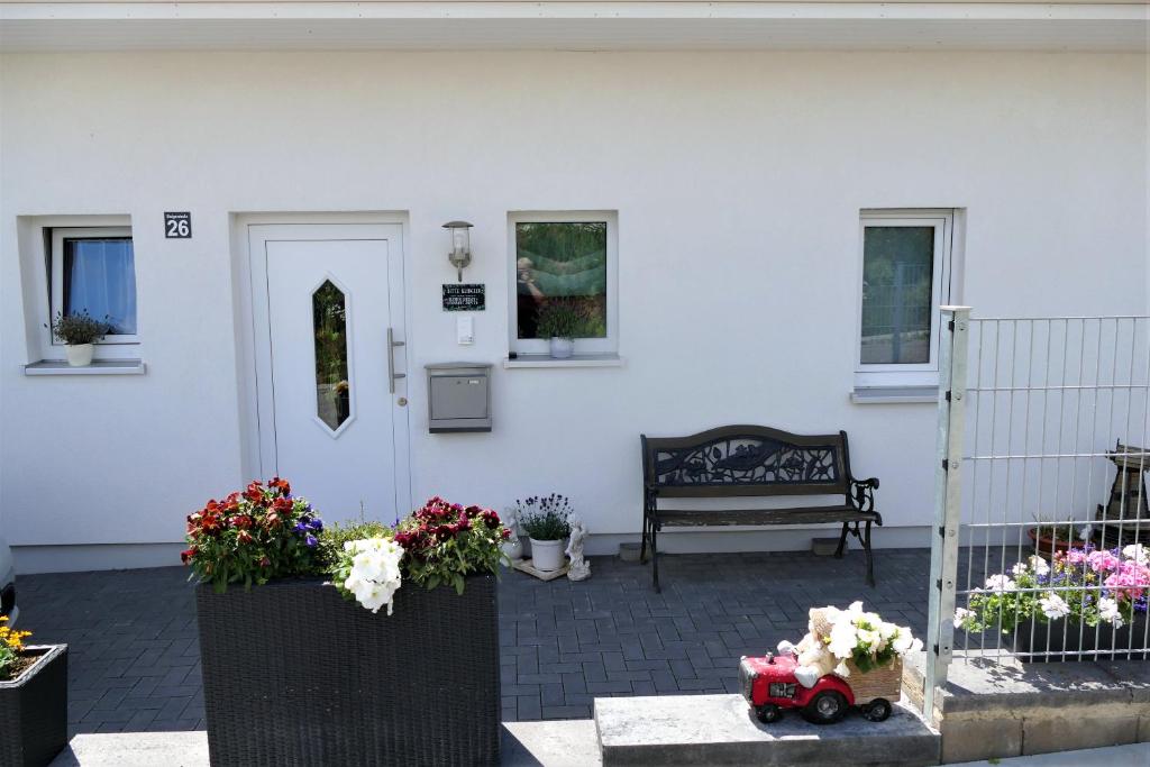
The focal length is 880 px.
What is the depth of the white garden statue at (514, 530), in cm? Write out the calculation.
Edge pixels: (513, 507), (513, 562)
True size ≈ 37.6 cm
Size in the image = 562 - 507 = 55 px
Distance = focal length * true size / size in the image = 880 * 37.6 / 55 = 601.6 cm
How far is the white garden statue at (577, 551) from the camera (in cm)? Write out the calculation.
Edge pixels: (573, 520), (580, 581)
True size ≈ 39.7 cm
Size in the image = sqrt((580 - 573)^2 + (581 - 520)^2) = 61 px
Distance = focal length * true size / size in the image = 880 * 39.7 / 61 = 572.7 cm
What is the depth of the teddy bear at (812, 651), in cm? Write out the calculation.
Edge pixels: (810, 608), (810, 687)
True size ≈ 28.3 cm
Size in the image = 687 - 608 = 79 px
Distance = focal length * true size / size in the image = 880 * 28.3 / 79 = 315.2 cm
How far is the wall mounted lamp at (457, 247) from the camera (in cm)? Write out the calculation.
Edge pixels: (450, 221), (461, 282)
True size ≈ 40.1 cm
Size in the image = sqrt((461 - 450)^2 + (282 - 221)^2) = 62 px
Distance = focal length * true size / size in the image = 880 * 40.1 / 62 = 569.2 cm
